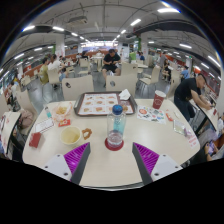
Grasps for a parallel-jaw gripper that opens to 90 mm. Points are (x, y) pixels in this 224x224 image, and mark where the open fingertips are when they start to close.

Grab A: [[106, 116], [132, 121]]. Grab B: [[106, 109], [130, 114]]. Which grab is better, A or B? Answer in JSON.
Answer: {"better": "B", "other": "slips"}

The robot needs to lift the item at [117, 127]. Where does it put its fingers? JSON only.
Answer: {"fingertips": [[105, 112], [128, 116]]}

